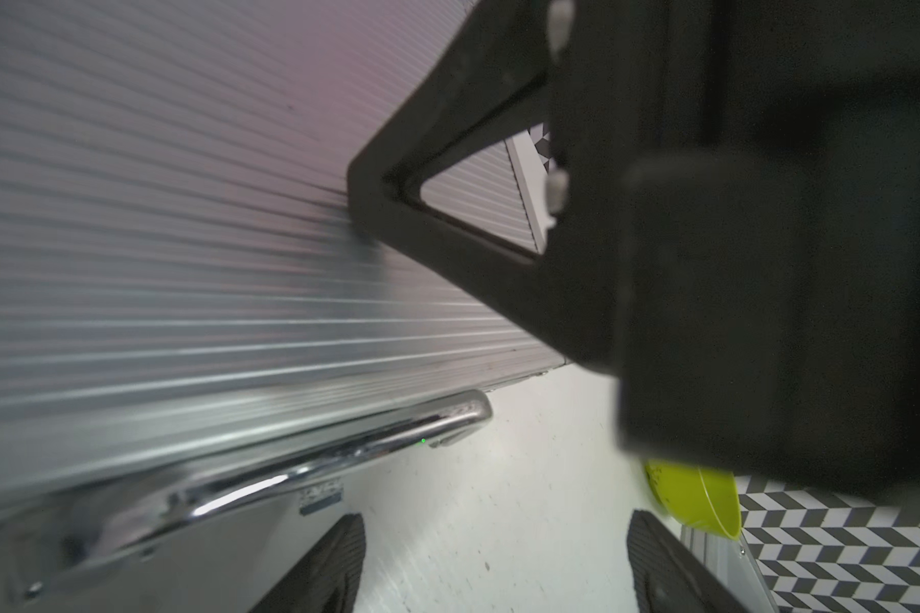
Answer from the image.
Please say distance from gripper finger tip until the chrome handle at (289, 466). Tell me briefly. roughly 49 millimetres
